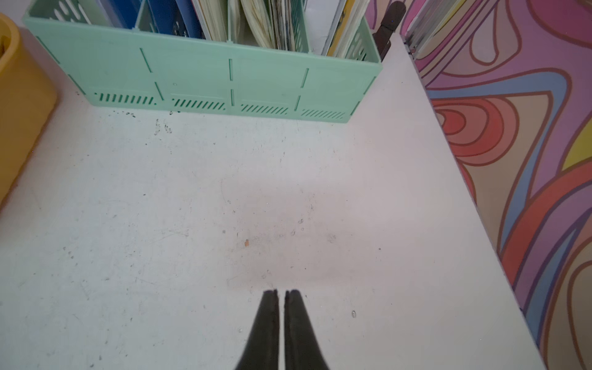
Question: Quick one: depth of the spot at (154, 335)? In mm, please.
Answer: About 178 mm.

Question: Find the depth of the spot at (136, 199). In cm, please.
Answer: About 21.7 cm.

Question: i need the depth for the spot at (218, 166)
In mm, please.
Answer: About 248 mm.

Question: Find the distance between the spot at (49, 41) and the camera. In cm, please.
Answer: About 18.3 cm.

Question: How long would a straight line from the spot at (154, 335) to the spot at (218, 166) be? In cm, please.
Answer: About 16.2 cm.

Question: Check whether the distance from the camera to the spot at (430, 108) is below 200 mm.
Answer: No.

